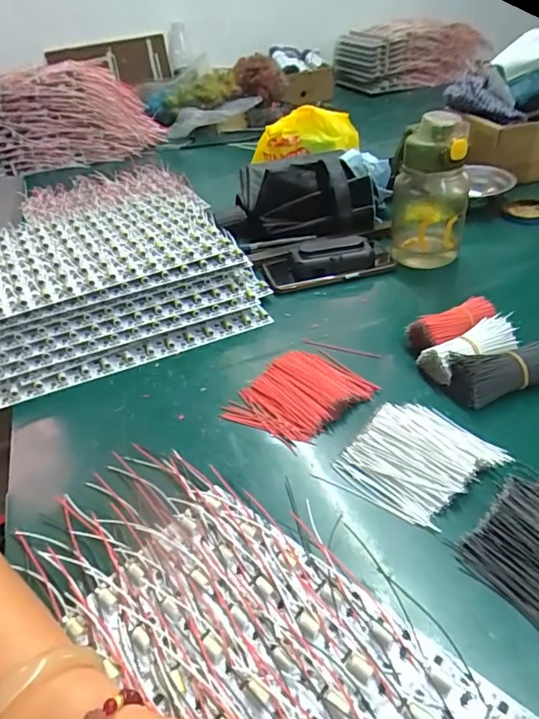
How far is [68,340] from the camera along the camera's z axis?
493 millimetres

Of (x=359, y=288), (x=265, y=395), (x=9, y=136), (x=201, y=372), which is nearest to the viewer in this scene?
(x=265, y=395)

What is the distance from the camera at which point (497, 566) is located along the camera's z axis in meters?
0.305

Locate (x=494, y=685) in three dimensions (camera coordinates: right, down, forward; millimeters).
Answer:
(120, 173, 258)

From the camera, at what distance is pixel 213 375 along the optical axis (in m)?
0.484

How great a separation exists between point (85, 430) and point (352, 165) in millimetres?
490

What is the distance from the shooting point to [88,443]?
41.9 centimetres

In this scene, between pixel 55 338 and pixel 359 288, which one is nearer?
pixel 55 338

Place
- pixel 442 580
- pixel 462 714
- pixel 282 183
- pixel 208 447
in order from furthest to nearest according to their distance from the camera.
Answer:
pixel 282 183 > pixel 208 447 > pixel 442 580 > pixel 462 714

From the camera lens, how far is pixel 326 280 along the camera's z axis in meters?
0.599

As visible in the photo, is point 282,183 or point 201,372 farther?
point 282,183

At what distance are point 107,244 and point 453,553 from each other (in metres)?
0.491

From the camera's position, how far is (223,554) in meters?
0.322

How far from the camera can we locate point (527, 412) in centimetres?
40.6

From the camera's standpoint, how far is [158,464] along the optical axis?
0.391m

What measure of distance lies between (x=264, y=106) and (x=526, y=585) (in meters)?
1.101

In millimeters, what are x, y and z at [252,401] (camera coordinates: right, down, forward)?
(-15, 38, 444)

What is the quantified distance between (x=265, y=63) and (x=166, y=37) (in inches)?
12.21

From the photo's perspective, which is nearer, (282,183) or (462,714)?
(462,714)

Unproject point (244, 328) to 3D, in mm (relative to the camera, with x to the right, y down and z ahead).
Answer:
(-28, -34, 543)

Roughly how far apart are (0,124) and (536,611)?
1.209 metres

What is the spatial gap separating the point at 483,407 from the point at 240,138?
3.050 feet

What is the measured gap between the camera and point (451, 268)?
603 millimetres
